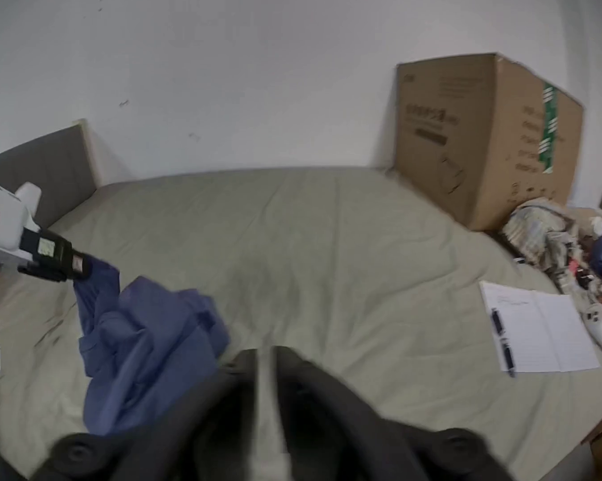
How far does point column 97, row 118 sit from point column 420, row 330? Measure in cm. 150.7 centimetres
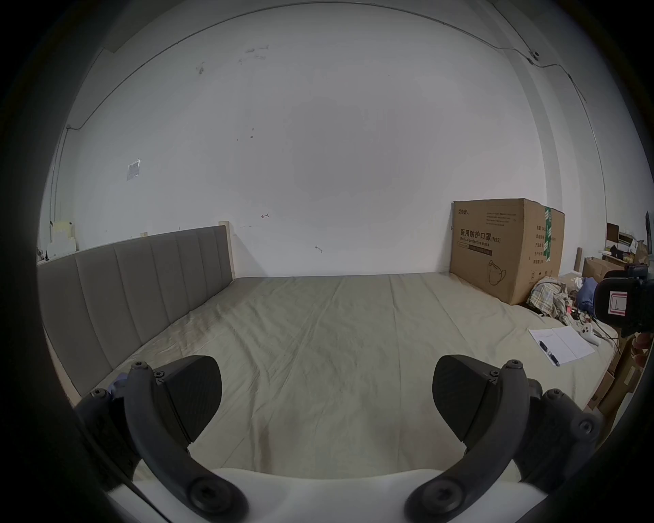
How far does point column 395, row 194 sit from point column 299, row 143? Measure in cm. 68.4 centimetres
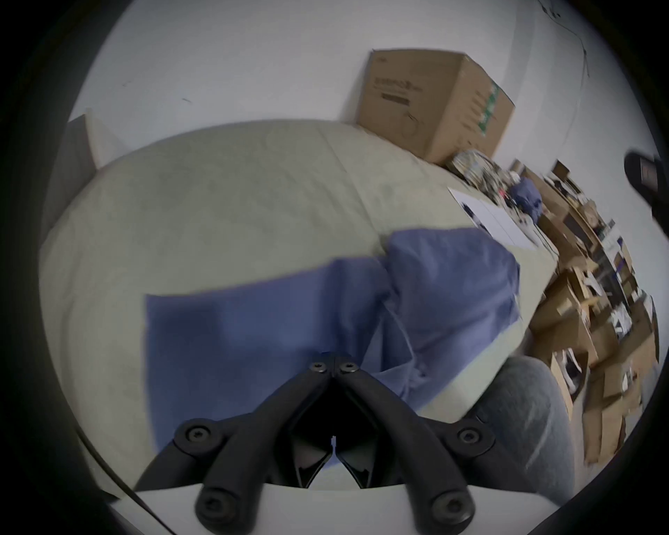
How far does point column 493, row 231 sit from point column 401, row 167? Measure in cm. 31.4 centimetres
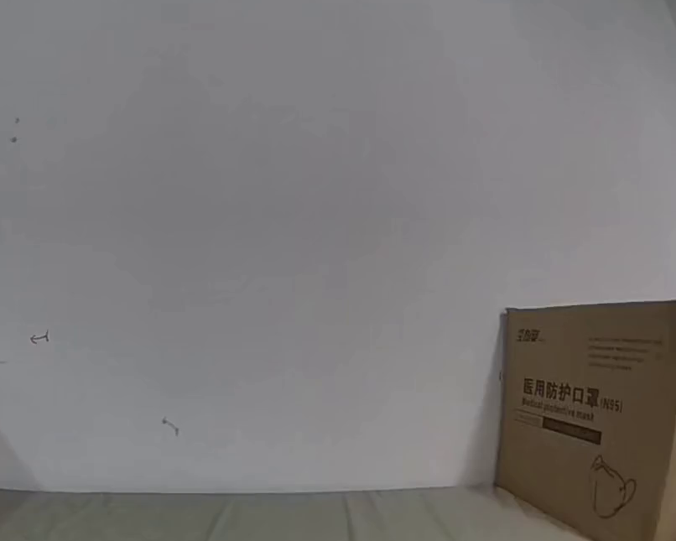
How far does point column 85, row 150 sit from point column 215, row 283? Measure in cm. 49.2 centimetres
